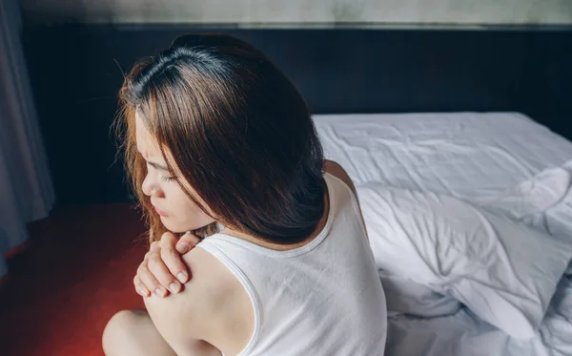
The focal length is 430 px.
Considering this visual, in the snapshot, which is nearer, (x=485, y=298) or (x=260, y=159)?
(x=260, y=159)

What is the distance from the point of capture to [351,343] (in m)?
0.67

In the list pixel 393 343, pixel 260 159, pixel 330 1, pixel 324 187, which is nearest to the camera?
pixel 260 159

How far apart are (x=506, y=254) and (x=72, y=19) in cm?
186

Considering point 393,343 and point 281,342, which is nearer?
point 281,342

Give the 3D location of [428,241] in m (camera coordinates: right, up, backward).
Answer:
(0.34, -0.15, -1.03)

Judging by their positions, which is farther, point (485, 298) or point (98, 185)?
point (98, 185)

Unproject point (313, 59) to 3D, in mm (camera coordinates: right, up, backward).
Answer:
(130, 567, -2039)

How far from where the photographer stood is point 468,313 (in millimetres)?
1047

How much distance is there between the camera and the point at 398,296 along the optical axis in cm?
103

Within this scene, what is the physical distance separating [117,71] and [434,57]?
4.96 feet

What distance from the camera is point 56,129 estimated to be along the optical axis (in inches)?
74.1

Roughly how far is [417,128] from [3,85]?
1745 mm

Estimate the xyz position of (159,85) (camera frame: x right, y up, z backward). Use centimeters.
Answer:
(-17, 13, -59)

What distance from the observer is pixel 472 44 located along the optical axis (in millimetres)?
2137

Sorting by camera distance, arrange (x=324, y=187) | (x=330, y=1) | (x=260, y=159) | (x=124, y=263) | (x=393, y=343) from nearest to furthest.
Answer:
(x=260, y=159)
(x=324, y=187)
(x=393, y=343)
(x=124, y=263)
(x=330, y=1)

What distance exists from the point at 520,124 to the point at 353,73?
86 centimetres

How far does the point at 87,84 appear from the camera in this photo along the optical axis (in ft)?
6.05

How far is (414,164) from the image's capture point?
172 cm

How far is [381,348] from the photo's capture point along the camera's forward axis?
748 mm

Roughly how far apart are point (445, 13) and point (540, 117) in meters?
0.84

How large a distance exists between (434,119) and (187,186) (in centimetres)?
176

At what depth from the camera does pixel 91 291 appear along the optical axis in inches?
61.1
